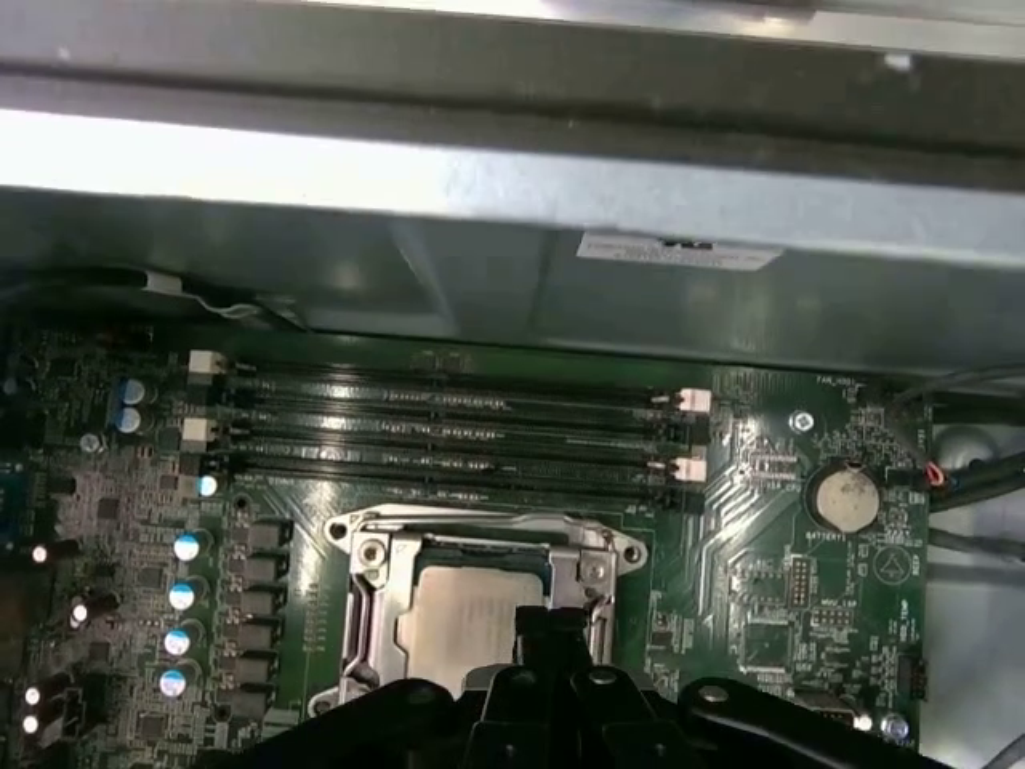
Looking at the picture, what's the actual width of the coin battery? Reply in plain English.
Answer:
Close to 23 mm.
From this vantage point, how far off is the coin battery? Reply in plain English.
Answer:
I'd say 198 mm.
